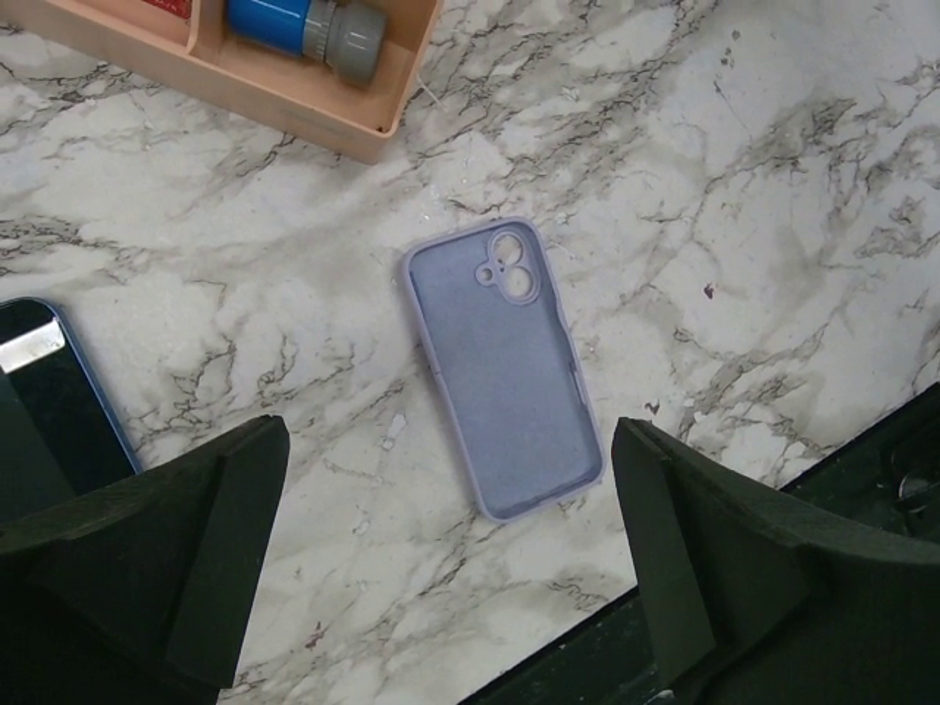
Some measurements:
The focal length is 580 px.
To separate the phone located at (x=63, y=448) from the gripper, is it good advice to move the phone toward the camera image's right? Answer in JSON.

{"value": "no"}

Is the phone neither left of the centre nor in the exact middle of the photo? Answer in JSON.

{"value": "no"}

